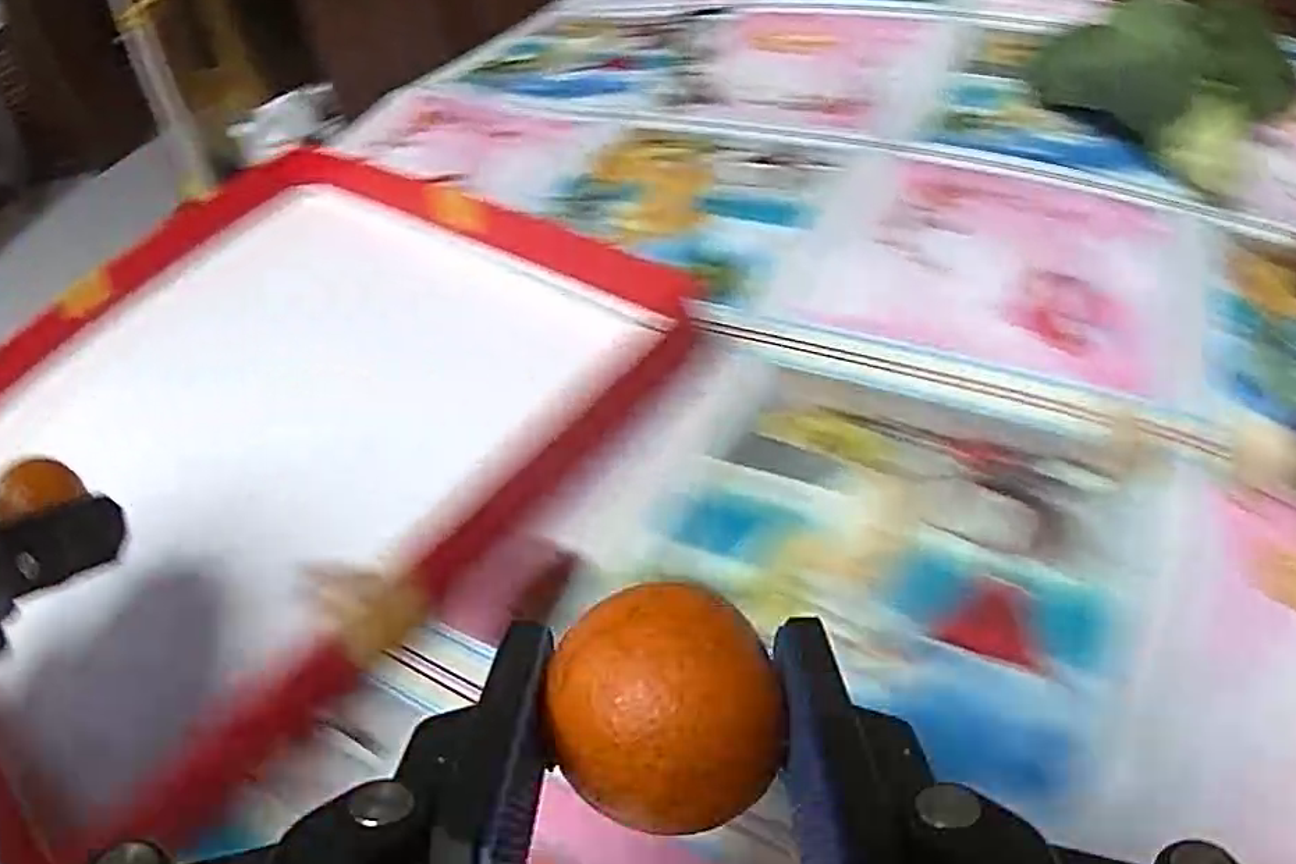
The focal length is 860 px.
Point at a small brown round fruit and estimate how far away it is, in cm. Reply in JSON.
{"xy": [663, 696], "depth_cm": 9.5}
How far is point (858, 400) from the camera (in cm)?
24.5
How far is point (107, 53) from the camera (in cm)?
277.4
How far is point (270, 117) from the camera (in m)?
1.678
